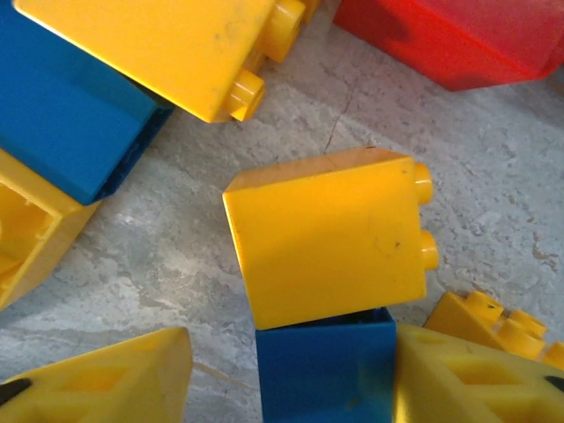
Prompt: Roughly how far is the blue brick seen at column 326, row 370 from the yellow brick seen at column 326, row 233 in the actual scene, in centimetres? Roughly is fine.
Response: 3 cm

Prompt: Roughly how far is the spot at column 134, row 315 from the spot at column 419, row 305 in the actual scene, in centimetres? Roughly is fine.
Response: 9 cm

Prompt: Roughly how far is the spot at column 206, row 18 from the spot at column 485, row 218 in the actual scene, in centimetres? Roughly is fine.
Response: 9 cm

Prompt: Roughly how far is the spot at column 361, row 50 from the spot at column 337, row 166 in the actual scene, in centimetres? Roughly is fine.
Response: 4 cm

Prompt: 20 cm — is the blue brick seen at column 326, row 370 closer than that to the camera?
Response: Yes

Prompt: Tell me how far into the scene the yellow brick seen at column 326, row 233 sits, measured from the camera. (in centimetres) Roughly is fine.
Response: 7 cm

